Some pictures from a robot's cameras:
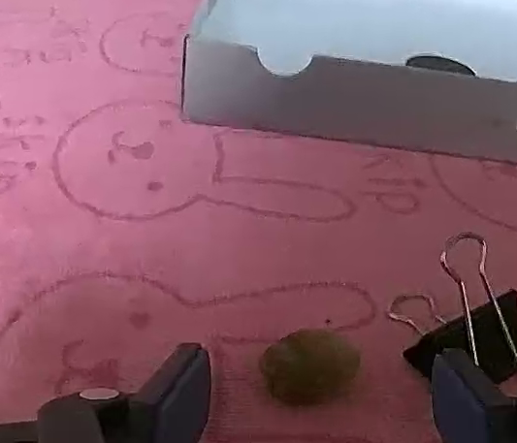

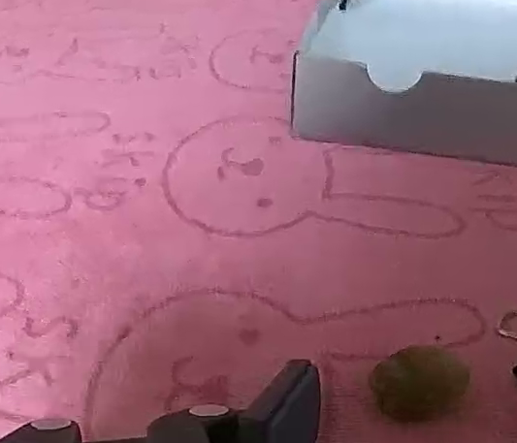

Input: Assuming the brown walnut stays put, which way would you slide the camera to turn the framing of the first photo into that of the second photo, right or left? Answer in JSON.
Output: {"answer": "left"}
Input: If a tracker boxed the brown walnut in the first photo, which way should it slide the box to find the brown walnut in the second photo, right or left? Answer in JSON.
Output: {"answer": "right"}
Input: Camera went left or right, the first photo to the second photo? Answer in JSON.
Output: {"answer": "left"}
